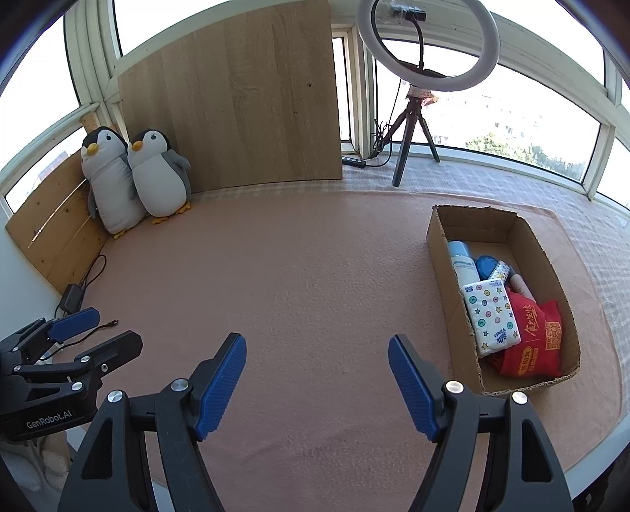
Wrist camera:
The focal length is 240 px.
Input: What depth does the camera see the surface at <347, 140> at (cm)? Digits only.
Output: 56.1
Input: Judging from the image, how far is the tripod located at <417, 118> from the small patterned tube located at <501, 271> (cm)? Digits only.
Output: 33.9
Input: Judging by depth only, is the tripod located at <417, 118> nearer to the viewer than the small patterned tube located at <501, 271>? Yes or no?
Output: no
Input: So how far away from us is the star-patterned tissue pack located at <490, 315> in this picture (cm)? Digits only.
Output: 19.1
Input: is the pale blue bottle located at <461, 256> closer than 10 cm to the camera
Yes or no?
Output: no
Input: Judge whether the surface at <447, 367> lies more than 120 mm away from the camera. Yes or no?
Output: yes
